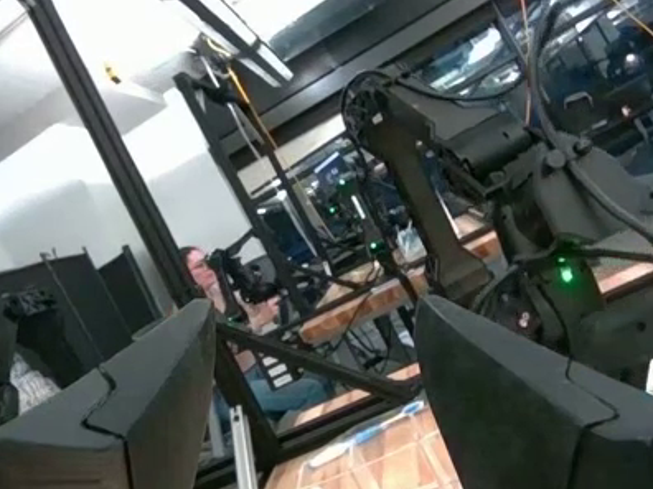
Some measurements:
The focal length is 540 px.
Question: How much distance separates the camera from the spot at pixel column 609, row 23?
Answer: 13.1 feet.

Question: What distance separates the spot at pixel column 317, row 37 from the camera?
Answer: 13.9 feet.

Question: For this image, determine the depth of the spot at pixel column 569, row 48.
Answer: 13.2 feet.

Question: Is it the spot at pixel column 515, row 23 or the spot at pixel column 251, row 63 that's closer to the camera?
Answer: The spot at pixel column 251, row 63.

Question: Give an estimate of the distance between the spot at pixel column 515, row 23 and the spot at pixel column 569, row 48.
Answer: 1.4 feet.

Question: Estimate how far from the lens the spot at pixel column 35, row 239 is.
Answer: 12.4 feet.

Question: 30 feet — is the spot at pixel column 424, row 17 closer than that to the camera?
Answer: Yes.

Question: how far away is the spot at pixel column 35, row 239 from the spot at pixel column 251, row 63
Answer: 6.7 feet.

